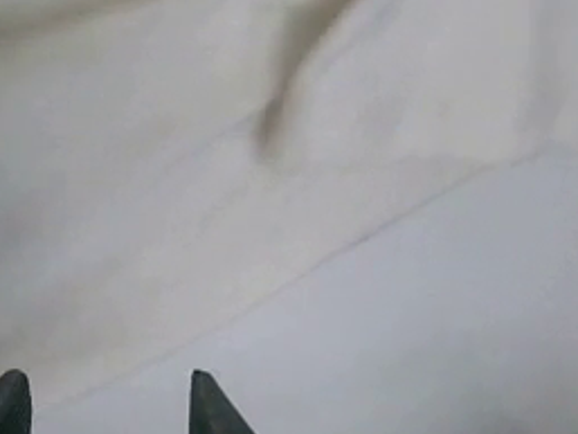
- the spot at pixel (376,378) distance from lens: 13 in
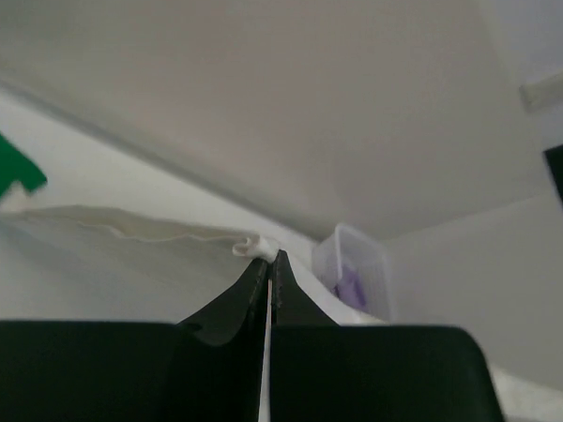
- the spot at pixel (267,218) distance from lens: 34 in
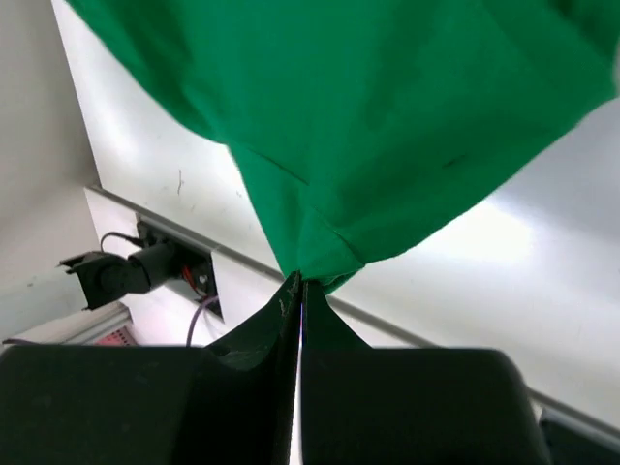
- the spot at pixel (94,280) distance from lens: 19 in
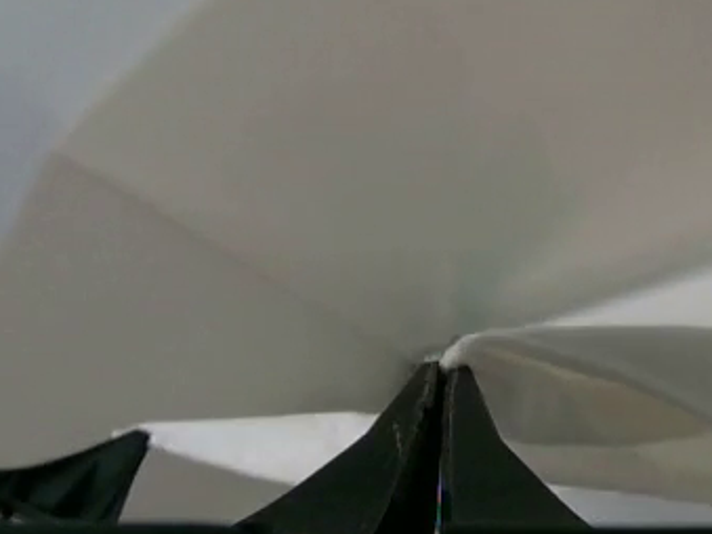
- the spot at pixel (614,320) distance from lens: 36 in
